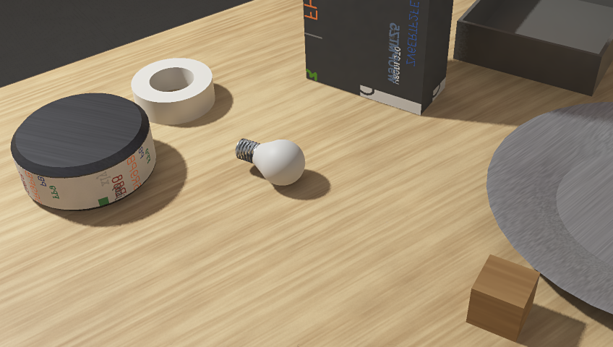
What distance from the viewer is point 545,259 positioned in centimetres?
39.5

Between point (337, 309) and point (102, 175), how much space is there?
16.1 centimetres

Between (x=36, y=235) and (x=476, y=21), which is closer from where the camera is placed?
(x=36, y=235)

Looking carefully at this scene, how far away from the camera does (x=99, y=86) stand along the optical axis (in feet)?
1.846

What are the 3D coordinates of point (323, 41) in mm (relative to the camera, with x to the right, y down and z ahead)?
(12, -94, 530)

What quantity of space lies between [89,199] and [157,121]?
95 millimetres

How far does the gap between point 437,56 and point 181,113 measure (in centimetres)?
18.0

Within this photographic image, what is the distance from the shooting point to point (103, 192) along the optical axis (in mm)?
448

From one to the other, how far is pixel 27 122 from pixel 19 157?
3.3 cm

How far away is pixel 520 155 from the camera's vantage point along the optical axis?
46.4 centimetres

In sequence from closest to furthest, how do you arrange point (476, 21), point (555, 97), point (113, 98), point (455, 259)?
point (455, 259) → point (113, 98) → point (555, 97) → point (476, 21)

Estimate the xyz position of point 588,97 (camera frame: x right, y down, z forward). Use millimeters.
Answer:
(200, -54, 529)

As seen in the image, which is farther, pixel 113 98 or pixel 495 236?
pixel 113 98

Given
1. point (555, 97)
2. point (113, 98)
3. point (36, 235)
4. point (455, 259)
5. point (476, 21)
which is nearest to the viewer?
point (455, 259)

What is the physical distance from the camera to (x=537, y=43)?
0.529m

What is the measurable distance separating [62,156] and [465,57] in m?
0.304

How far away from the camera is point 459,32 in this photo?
559mm

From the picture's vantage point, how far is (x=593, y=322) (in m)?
0.379

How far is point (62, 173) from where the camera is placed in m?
0.434

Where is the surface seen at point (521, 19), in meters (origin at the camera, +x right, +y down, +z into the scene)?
(0.176, -0.127, 0.612)

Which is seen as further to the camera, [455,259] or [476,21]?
[476,21]

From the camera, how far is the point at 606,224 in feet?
1.400

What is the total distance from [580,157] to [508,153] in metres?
0.048
